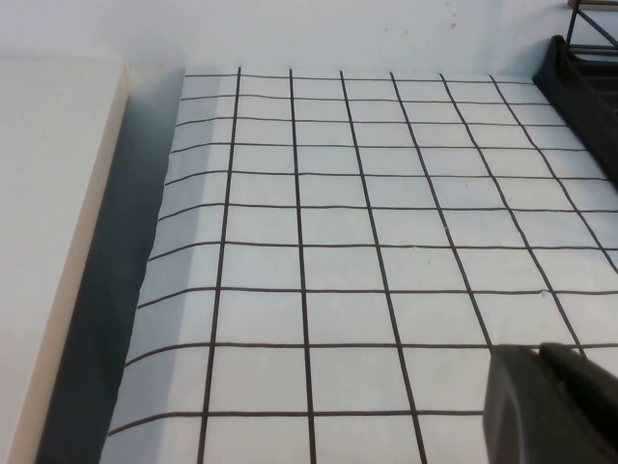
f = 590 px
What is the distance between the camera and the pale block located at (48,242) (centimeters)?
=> Approximately 37.7 cm
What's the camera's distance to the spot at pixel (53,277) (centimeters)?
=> Approximately 35.5 cm
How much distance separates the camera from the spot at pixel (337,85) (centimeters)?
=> Approximately 59.3 cm
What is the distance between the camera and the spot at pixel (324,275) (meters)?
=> Approximately 0.392 m
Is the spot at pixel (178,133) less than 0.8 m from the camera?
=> Yes
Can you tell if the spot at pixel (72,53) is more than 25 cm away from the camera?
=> Yes
